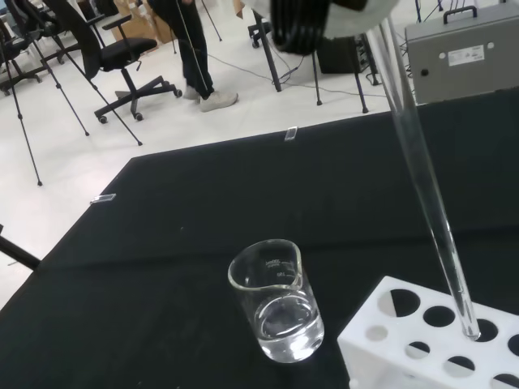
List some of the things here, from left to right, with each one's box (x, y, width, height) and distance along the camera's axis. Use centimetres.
1. black office chair: [0, 20, 45, 76], 554.1 cm
2. black tripod: [0, 224, 41, 47], 75.4 cm
3. black office chair: [44, 0, 138, 124], 366.6 cm
4. cardboard box: [112, 0, 62, 44], 504.3 cm
5. glass beaker: [228, 240, 96, 123], 48.6 cm
6. black tripod: [311, 37, 58, 76], 290.9 cm
7. white test tube rack: [338, 277, 181, 112], 34.0 cm
8. gray metal case: [405, 2, 114, 101], 210.2 cm

